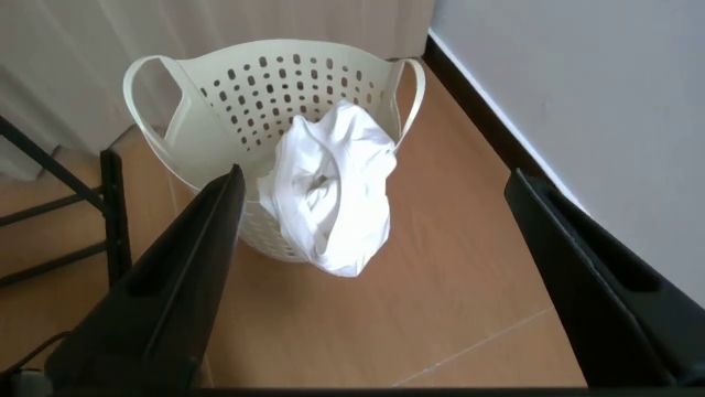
Q1. Under 200 cm from the camera, the spot at pixel (111, 270)? Reply YES or NO.
A1. YES

Q2. Using depth, how far is the spot at pixel (129, 130) from the spot at pixel (111, 270)? (Unit: cm) Digits only.
A2. 41.1

Q3. For this photo, is the spot at pixel (129, 130) or the spot at pixel (651, 172) closer to the camera?
A3. spot at pixel (651, 172)

